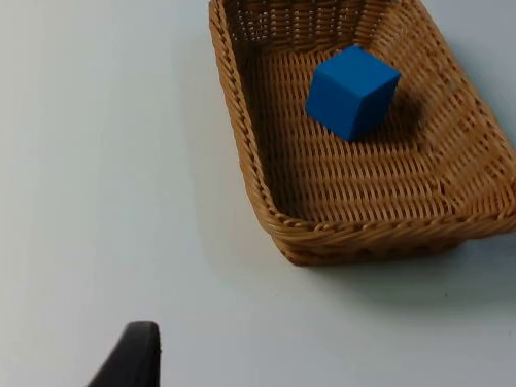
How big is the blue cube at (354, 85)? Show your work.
Real size ≈ 7.1 cm
Endpoints: (328, 129), (372, 55)
Apparent size = √((372 - 328)² + (129 - 55)²) = 86 px
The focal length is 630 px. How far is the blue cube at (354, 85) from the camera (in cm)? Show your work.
Depth = focal length · real size / apparent size = 630 · 7.1 / 86 = 52.0 cm
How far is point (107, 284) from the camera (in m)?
0.459
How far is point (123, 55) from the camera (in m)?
0.635
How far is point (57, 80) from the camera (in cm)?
60.6
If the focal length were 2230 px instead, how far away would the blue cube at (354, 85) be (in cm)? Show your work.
Depth = focal length · real size / apparent size = 2230 · 7.1 / 86 = 184.1 cm
